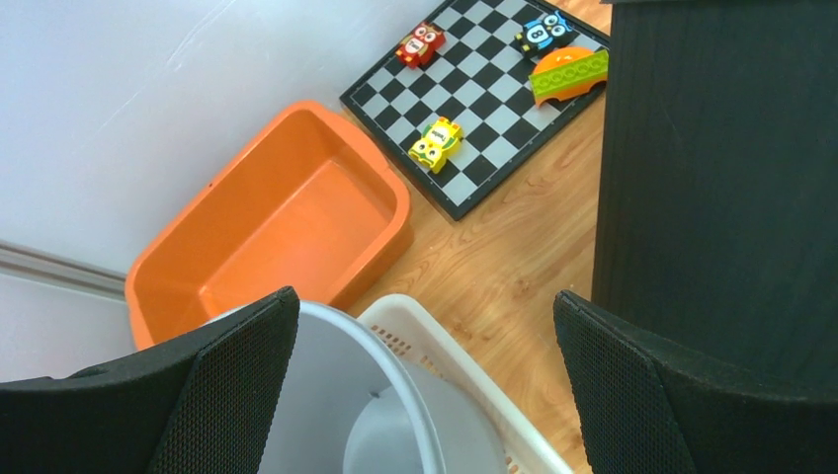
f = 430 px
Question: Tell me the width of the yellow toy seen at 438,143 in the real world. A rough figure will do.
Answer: 5 centimetres

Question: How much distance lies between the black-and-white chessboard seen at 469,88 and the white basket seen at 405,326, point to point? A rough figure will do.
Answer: 35 centimetres

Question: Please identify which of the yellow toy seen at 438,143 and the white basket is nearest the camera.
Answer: The white basket

